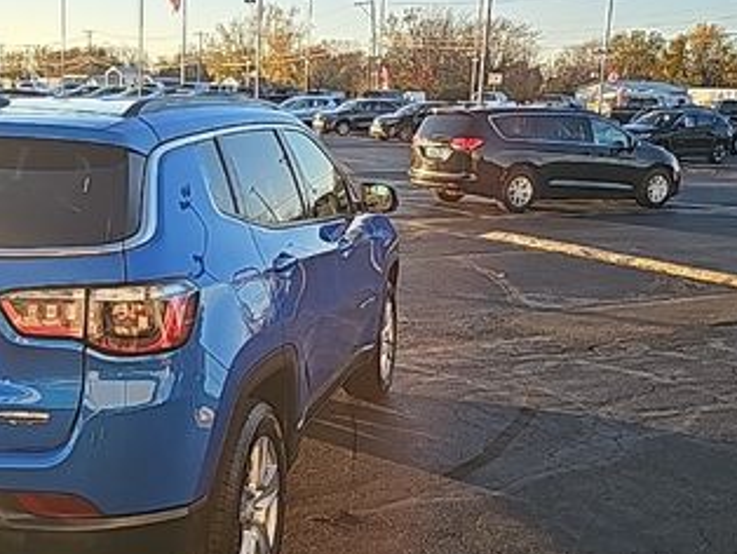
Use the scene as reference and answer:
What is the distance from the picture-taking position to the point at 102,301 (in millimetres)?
3054

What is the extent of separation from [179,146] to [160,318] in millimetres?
742

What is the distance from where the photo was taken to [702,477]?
5.70 meters

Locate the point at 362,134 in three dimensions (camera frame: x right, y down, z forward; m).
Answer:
(-0.30, -6.08, 47.64)

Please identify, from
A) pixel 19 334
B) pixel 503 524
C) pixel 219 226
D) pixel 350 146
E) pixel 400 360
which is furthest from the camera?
pixel 350 146

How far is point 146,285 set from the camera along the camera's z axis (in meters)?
3.12

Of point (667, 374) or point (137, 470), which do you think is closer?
point (137, 470)

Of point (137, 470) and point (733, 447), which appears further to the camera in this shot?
point (733, 447)

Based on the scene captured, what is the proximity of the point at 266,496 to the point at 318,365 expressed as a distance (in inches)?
36.0

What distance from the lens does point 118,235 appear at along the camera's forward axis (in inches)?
125

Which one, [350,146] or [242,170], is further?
[350,146]

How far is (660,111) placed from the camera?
37.6 m

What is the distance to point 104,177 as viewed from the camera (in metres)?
3.30

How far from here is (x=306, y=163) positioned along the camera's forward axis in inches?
205

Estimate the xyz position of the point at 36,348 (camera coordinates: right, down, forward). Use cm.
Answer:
(-93, 20, 302)

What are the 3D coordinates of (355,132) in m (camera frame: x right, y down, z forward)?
(-0.60, -6.25, 48.15)

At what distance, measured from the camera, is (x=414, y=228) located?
1617 centimetres

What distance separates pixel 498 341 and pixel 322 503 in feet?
12.9

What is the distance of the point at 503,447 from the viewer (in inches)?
236

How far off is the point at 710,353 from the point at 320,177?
4.43 metres

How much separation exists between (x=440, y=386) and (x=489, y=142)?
40.3 ft

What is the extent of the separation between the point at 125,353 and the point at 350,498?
2232 mm

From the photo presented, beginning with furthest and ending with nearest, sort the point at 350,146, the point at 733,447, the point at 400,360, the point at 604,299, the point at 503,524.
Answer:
the point at 350,146 → the point at 604,299 → the point at 400,360 → the point at 733,447 → the point at 503,524
